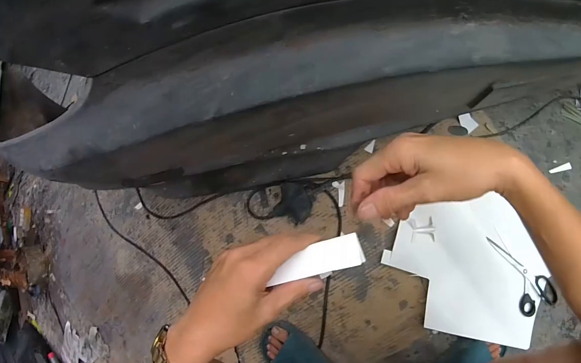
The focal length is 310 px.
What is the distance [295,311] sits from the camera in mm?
649

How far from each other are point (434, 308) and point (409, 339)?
10.0 cm

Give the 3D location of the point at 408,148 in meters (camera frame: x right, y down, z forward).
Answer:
(0.087, -0.027, 0.224)

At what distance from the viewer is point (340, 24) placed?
23.5 centimetres

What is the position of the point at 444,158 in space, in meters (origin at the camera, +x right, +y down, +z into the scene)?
(0.110, -0.020, 0.208)

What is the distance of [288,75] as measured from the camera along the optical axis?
10.36 inches

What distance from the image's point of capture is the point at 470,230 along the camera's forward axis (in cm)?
56.5

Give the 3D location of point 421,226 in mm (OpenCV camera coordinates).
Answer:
(264, 89, 591)

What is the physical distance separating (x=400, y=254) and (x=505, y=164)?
0.437 m

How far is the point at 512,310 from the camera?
504mm

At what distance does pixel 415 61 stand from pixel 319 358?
0.585 m

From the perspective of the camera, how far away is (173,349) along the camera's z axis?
8.96 inches

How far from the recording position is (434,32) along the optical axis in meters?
0.232

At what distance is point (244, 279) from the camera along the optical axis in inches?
8.92

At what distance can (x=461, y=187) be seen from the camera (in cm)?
20.6
